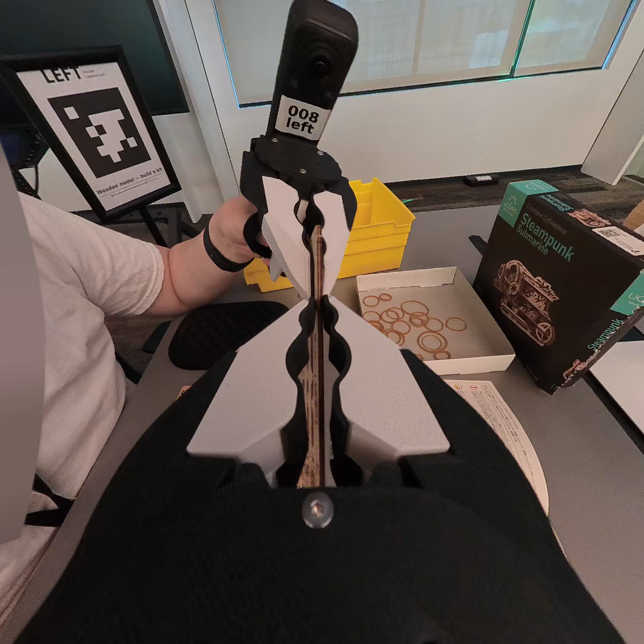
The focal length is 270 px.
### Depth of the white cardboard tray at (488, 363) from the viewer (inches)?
~13.0 in

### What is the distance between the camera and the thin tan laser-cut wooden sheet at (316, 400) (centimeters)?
~16.1 cm

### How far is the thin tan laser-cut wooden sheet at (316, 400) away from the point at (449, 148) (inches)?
~120.7 in

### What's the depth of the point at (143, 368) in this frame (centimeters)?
~136.3 cm

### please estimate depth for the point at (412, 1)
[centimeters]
~193.1 cm

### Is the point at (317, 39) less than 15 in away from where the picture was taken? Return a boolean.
true

